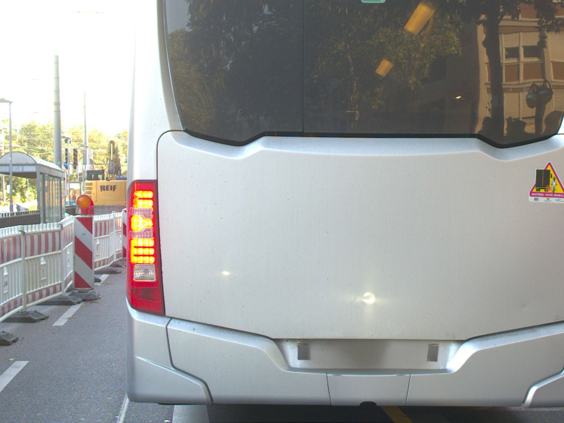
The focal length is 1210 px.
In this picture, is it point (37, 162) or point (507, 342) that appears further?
point (37, 162)

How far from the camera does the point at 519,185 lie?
19.9 ft

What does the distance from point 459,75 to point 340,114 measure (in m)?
0.64

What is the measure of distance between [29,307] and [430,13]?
8945 millimetres

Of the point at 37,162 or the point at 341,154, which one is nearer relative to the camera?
the point at 341,154

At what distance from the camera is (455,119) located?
6027 millimetres

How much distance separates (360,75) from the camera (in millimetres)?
6070

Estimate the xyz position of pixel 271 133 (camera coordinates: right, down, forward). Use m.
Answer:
(-0.05, -0.39, 6.07)

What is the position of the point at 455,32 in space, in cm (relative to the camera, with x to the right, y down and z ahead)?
(87, -89, 605)

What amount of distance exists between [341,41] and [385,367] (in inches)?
64.6

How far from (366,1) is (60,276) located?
10569 millimetres

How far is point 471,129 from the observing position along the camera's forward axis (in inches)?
239

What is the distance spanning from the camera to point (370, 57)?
6081 mm

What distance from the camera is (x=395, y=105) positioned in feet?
20.0

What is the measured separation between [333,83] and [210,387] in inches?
64.6

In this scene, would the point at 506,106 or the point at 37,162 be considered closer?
the point at 506,106

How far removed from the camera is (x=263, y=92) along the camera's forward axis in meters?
6.06

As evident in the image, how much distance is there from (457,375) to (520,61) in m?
1.61

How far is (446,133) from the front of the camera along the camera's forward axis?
19.9 ft

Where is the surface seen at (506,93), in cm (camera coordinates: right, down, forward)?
(114, -59, 609)

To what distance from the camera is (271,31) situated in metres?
6.06
